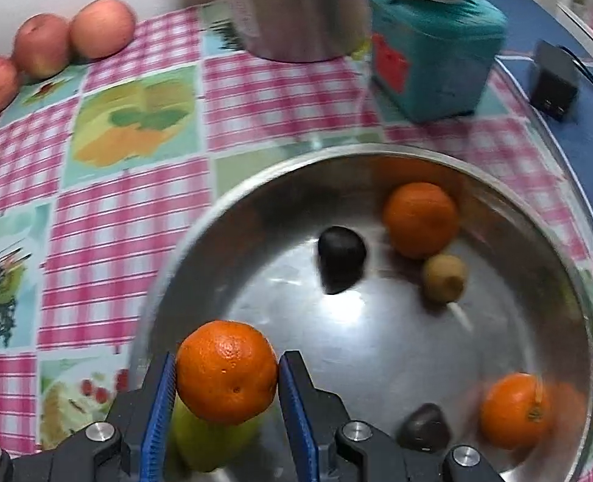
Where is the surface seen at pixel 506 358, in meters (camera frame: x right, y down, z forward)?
(0.118, 0.060, 0.174)

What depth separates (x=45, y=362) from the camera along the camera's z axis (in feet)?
0.602

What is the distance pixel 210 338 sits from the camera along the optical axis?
0.113 meters

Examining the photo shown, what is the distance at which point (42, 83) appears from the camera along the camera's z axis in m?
0.335

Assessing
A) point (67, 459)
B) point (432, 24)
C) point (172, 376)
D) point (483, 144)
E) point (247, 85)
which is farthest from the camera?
point (247, 85)

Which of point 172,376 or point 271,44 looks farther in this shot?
point 271,44

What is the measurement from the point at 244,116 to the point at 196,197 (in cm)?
7.5

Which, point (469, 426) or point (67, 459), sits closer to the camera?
point (67, 459)

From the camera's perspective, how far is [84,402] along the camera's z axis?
17.3 centimetres

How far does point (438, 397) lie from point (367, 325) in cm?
5.4

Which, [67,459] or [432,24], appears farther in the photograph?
[432,24]

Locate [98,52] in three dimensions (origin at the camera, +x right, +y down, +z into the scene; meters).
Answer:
(-0.199, -0.207, 0.321)

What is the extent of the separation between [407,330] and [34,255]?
0.823 ft

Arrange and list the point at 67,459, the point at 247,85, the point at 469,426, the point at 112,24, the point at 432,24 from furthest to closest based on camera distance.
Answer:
the point at 112,24 → the point at 247,85 → the point at 432,24 → the point at 469,426 → the point at 67,459

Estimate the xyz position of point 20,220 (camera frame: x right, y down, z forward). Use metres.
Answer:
(-0.216, -0.020, 0.237)

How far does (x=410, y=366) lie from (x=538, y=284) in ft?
0.285

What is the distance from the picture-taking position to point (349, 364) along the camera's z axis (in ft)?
0.592

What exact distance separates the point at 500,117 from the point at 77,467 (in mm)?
324

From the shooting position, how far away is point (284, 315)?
193mm

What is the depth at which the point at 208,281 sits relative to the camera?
186 millimetres

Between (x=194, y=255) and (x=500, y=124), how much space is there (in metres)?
0.246

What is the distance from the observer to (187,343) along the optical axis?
114mm

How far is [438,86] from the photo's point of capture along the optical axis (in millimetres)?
220
